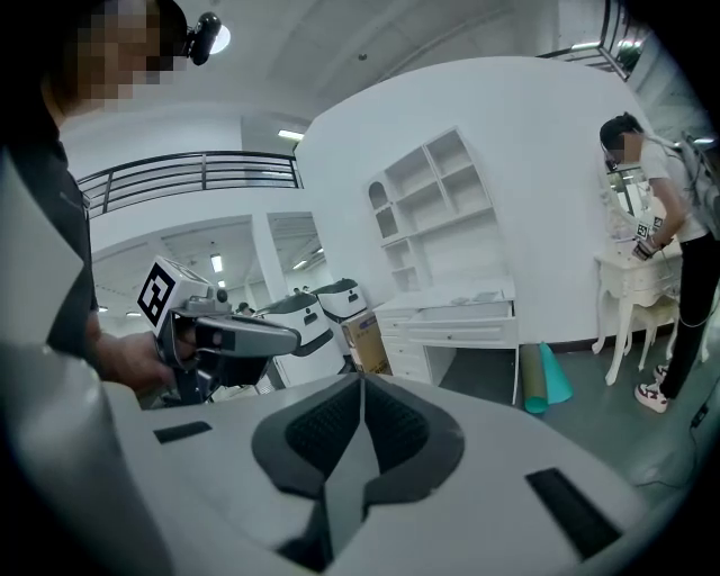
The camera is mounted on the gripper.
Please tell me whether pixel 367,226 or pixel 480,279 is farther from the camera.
pixel 367,226

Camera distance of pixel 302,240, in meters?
4.16 meters

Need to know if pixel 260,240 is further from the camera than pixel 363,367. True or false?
true

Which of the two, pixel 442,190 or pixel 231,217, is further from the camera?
pixel 231,217

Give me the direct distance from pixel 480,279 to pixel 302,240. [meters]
4.03 meters

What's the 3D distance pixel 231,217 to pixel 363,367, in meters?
2.53 meters

